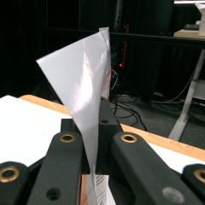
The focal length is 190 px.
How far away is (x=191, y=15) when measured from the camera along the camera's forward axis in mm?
1623

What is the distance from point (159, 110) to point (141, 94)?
0.848 feet

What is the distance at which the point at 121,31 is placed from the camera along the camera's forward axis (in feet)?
6.11

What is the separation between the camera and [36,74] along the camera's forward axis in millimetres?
1386

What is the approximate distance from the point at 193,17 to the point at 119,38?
92.3cm

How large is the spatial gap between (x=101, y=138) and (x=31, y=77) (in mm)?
1403

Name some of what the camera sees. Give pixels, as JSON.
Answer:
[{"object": "silvery bag", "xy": [85, 90]}]

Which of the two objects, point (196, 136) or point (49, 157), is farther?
point (196, 136)

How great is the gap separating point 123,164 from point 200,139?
5.422 ft

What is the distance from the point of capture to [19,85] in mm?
1273

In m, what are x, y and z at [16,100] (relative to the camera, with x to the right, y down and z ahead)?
(-0.246, -0.006, 0.502)

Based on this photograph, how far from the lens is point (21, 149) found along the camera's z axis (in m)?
0.34

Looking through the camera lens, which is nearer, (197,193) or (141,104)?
(197,193)

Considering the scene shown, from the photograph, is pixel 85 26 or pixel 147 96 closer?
pixel 85 26

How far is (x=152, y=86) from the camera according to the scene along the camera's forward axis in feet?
5.24

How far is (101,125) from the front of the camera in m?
0.08

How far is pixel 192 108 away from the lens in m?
1.96

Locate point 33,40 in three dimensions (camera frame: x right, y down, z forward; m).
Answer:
(-0.481, -0.437, 1.242)
